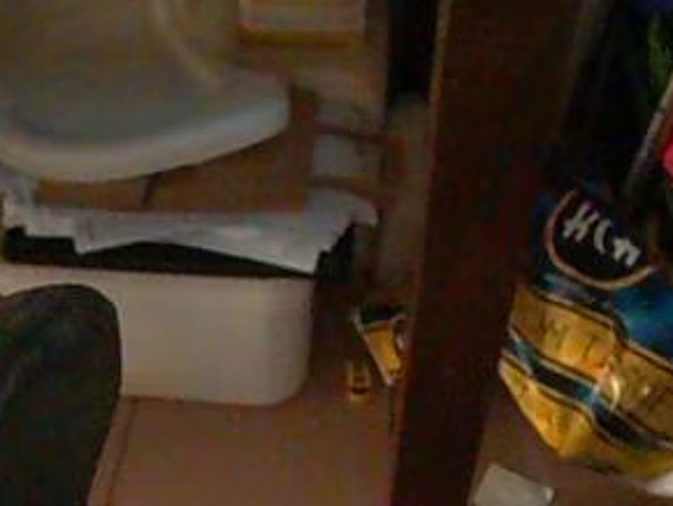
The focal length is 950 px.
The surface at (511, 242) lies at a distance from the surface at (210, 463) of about 55.1 cm.
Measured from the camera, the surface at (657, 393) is 75.9 cm away.
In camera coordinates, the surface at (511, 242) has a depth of 51.4 cm.
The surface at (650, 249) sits 83.9 cm from the camera.
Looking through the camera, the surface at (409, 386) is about 62.5 cm away.
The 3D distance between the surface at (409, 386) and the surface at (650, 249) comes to 33.0 cm.
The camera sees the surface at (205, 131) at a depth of 82.4 cm.
